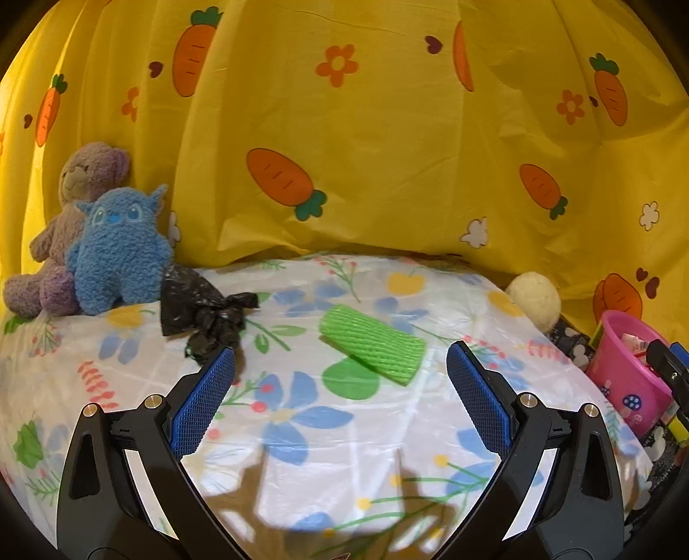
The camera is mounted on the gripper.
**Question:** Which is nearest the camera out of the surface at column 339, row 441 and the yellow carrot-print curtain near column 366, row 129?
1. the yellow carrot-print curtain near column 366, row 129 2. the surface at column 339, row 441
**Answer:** 2

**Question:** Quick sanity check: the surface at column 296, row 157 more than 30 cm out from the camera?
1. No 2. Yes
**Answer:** 2

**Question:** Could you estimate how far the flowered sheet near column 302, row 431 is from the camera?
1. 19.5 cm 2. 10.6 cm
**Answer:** 1

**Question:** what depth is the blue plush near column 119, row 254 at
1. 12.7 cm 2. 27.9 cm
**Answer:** 2

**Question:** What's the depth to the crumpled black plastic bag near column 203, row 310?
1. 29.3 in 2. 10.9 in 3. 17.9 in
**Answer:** 2

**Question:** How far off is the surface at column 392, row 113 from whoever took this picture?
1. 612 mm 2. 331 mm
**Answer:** 2

